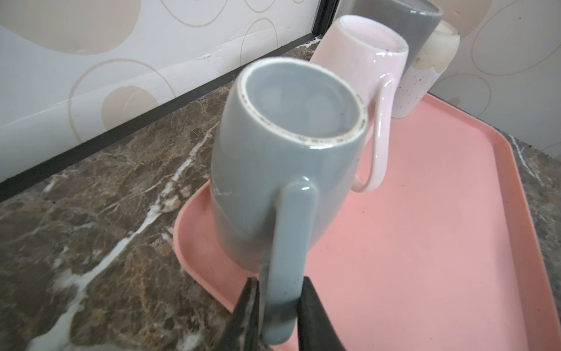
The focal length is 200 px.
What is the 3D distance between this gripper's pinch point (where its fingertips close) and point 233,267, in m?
0.049

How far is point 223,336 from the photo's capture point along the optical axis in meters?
0.061

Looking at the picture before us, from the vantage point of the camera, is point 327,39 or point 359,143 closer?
point 359,143

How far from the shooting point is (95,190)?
0.475 feet

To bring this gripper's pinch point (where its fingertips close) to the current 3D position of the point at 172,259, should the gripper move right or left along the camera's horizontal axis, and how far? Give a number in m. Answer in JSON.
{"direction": "left", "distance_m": 0.069}

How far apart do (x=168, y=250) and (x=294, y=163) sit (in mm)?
119

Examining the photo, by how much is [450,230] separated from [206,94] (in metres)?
0.286

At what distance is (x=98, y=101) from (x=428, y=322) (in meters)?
0.322

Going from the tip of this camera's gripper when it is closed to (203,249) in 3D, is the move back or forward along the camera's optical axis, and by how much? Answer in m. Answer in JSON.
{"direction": "forward", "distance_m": 0.040}

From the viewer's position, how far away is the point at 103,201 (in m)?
0.142

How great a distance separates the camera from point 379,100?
0.131 m

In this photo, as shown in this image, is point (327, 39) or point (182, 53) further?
point (182, 53)

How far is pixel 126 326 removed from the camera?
0.108 m

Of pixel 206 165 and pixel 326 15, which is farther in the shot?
pixel 326 15

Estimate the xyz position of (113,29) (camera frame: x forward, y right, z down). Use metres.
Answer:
(0.168, -0.142, -0.117)

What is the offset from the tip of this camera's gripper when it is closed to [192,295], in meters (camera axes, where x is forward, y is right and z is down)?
(0.028, -0.053, 0.019)

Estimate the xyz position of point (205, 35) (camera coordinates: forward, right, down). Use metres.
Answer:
(0.241, -0.090, -0.160)

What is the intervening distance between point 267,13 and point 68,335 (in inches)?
15.22

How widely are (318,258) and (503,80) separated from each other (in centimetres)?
47.8

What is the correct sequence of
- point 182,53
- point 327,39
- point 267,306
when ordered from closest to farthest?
point 267,306
point 327,39
point 182,53

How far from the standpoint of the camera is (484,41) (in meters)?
0.338

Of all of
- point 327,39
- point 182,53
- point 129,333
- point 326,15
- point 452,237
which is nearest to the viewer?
point 129,333

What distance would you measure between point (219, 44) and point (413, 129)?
11.29 inches

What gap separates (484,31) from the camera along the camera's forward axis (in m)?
0.332

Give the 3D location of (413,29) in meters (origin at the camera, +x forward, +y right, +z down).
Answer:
(0.157, 0.108, -0.109)

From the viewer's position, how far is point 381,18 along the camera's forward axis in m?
0.162

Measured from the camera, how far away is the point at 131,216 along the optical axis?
14.0 centimetres
